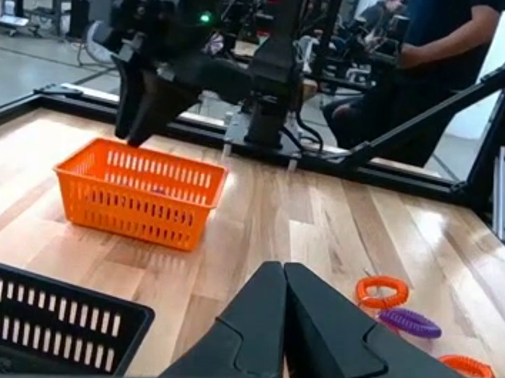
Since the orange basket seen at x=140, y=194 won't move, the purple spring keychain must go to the left in the image to meet it.
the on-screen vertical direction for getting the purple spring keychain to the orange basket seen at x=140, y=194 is up
